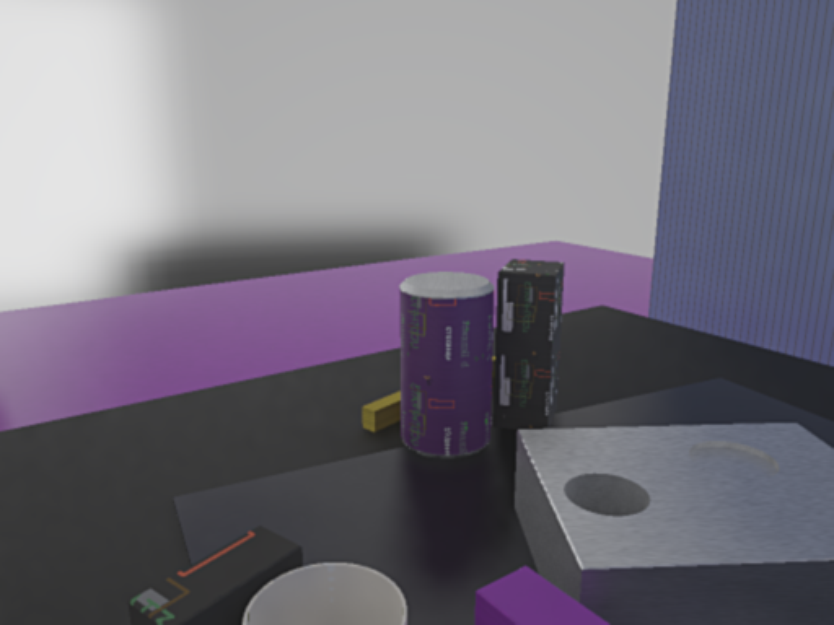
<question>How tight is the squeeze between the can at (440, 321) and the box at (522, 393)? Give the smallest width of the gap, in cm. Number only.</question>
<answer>1.1</answer>
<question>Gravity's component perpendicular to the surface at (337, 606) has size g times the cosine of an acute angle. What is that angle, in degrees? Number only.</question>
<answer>79</answer>
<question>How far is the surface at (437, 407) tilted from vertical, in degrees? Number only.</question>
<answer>0</answer>
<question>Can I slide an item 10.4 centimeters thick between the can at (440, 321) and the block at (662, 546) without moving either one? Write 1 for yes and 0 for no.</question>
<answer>0</answer>
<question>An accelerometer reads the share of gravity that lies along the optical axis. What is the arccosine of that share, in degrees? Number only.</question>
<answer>75</answer>
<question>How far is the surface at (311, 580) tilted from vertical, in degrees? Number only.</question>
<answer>2</answer>
